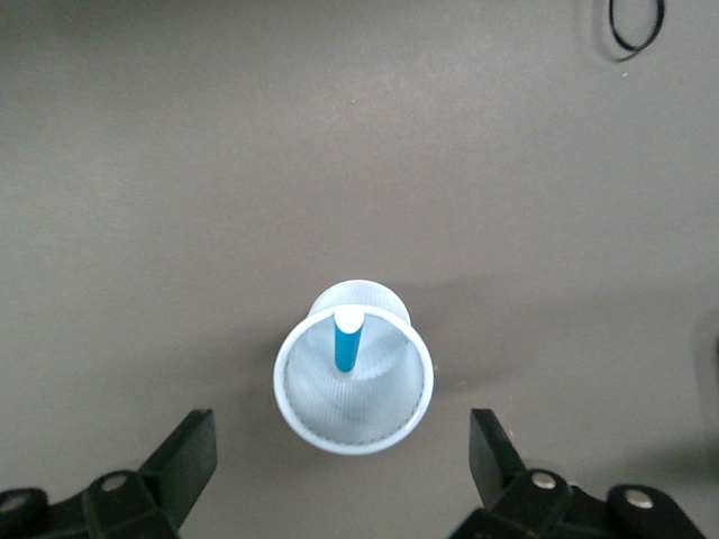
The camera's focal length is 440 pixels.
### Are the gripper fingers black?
Yes, they're black.

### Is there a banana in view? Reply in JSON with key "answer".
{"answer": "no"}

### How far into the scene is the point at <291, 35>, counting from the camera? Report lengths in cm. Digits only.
31

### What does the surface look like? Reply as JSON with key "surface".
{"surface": "plain, smooth and grey"}

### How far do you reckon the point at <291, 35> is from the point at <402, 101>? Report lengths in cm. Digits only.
9

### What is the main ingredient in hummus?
Chickpeas

